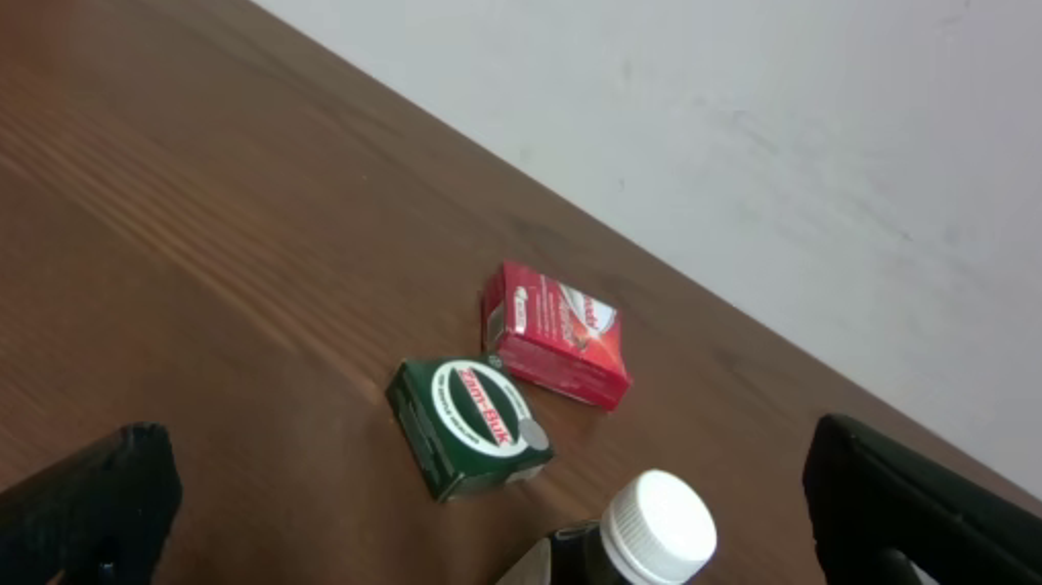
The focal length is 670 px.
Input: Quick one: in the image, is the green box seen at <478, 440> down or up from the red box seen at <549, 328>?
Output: down
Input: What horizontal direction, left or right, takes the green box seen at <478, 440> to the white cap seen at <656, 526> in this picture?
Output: right
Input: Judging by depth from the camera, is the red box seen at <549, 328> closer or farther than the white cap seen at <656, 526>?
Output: farther
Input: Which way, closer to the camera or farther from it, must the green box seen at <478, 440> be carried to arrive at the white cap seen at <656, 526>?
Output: closer
